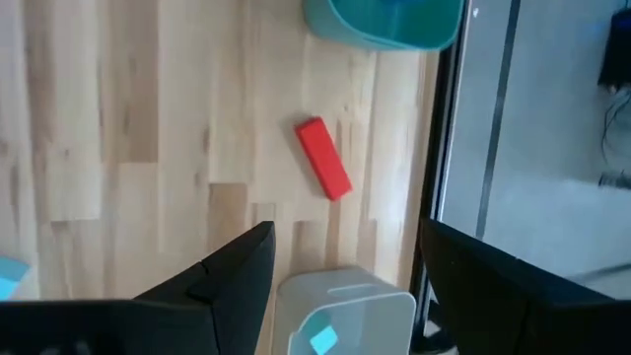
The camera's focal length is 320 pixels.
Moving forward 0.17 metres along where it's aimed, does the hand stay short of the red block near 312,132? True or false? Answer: True.
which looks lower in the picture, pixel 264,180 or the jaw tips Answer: The jaw tips are lower in the picture.
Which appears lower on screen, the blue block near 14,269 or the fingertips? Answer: The blue block near 14,269 is lower in the picture.
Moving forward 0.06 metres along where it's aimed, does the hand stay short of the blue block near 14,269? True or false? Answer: True.
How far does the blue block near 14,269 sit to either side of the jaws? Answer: From here, 24.8 centimetres left.
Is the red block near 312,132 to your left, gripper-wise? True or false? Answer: True.
